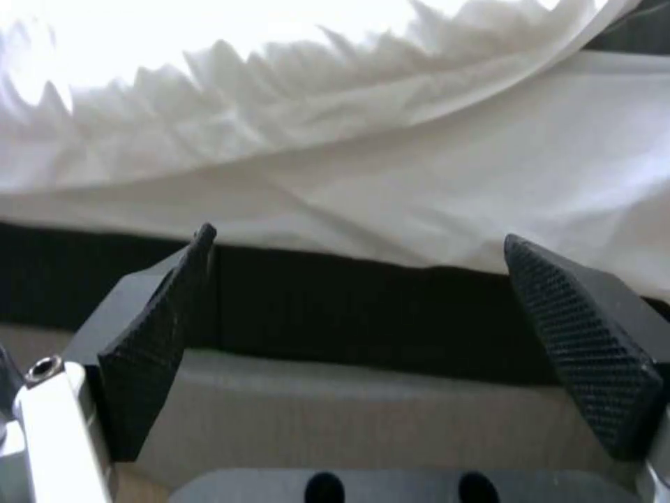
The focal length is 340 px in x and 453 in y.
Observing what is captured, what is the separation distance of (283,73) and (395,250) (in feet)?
0.651

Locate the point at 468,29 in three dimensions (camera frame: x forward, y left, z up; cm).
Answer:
(33.6, -13.3, 16.6)

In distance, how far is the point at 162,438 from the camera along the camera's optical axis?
48.7 centimetres

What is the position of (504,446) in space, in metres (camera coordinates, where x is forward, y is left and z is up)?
(0.517, -0.258, -0.224)

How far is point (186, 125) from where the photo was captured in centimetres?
35.4

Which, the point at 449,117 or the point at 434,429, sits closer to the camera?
the point at 449,117

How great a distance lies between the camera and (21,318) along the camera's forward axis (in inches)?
18.93

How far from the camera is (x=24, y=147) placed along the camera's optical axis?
363 millimetres

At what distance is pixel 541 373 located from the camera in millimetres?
493

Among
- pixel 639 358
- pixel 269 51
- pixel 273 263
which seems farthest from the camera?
pixel 273 263

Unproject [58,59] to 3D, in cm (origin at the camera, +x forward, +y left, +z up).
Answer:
(35.0, 28.7, 15.0)

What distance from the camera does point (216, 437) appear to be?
47.5 cm

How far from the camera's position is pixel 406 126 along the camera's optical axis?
0.364 meters

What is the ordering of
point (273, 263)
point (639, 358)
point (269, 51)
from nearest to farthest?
point (639, 358)
point (269, 51)
point (273, 263)

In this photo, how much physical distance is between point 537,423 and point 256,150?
0.508 meters

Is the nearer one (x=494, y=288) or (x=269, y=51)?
(x=269, y=51)

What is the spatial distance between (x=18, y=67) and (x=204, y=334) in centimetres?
29.9

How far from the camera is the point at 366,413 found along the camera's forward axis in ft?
1.563

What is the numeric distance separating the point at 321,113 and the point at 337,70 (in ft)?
0.117

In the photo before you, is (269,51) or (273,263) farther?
(273,263)

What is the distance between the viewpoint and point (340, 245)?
1.393 ft

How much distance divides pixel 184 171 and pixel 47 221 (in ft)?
0.674

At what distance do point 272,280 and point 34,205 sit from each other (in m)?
0.291
